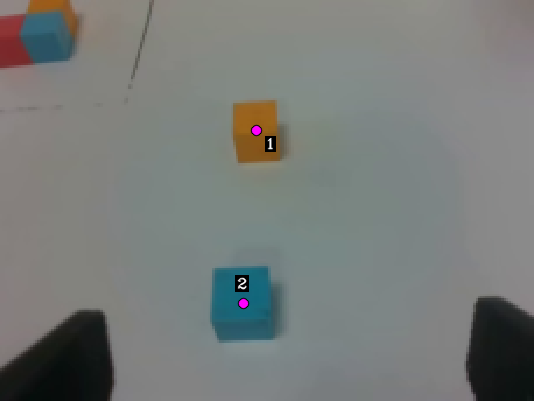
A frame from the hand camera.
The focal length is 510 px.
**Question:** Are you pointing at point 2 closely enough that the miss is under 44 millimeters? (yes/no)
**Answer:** no

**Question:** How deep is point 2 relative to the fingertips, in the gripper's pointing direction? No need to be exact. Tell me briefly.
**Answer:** Approximately 170 millimeters.

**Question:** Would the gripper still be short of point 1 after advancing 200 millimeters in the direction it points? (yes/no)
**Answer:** yes

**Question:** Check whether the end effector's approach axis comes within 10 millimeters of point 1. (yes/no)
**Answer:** no

